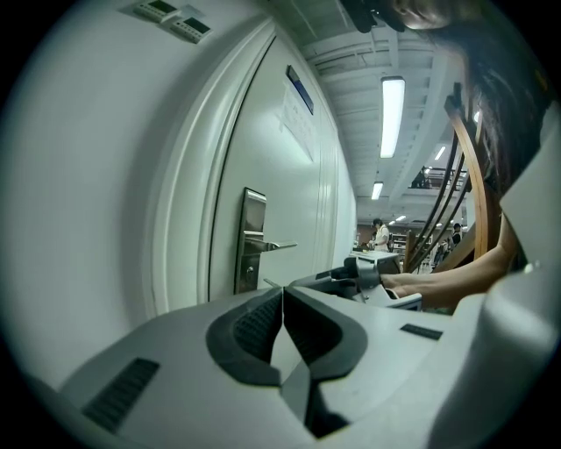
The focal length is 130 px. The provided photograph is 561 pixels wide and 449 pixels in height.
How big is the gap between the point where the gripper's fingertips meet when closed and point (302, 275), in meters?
0.516

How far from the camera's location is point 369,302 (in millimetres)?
112

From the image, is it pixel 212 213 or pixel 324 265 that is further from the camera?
pixel 324 265

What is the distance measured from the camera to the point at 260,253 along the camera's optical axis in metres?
0.342

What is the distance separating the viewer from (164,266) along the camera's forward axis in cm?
14.3

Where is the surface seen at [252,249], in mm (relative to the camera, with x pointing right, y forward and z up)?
(-66, 301, -61)

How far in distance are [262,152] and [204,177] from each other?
7.27 inches

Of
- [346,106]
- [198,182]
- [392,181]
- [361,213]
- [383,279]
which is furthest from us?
[361,213]

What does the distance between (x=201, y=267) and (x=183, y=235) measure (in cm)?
7.1

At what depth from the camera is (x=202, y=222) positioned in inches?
8.24

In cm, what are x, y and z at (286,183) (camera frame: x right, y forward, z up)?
(1.7, 42.7, 13.2)

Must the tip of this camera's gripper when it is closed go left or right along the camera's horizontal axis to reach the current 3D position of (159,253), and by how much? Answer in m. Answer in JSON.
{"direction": "left", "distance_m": 0.169}

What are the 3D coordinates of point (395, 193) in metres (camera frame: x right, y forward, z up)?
(3.057, 2.842, 0.805)

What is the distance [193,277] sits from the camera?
19.1 centimetres

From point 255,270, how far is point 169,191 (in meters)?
0.246

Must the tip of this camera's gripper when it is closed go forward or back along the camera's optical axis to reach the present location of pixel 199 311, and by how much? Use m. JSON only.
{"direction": "back", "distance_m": 0.048}

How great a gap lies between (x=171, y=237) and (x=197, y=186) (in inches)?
3.51

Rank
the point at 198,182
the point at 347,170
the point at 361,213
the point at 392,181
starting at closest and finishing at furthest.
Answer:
1. the point at 198,182
2. the point at 347,170
3. the point at 392,181
4. the point at 361,213

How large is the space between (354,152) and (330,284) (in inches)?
99.03

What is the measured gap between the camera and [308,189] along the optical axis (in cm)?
57.6

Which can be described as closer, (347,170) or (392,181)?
(347,170)

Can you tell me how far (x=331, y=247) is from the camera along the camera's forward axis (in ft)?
3.163

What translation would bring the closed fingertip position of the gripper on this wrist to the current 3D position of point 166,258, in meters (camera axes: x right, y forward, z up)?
(-0.167, 0.036, 0.005)

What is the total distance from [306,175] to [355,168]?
8.463 ft

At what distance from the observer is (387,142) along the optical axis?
116.3 centimetres

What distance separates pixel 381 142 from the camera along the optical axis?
119.4 centimetres

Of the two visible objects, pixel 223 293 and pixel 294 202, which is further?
pixel 294 202
